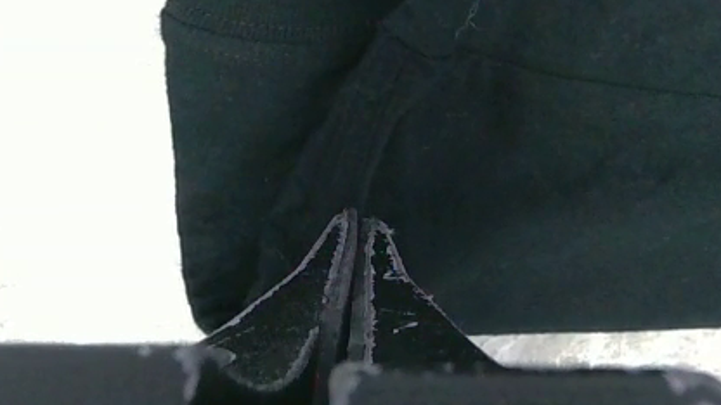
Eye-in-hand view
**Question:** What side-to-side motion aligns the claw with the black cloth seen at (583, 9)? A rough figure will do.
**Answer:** 5 cm to the right

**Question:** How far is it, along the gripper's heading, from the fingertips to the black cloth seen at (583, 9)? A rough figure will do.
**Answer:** 4 cm

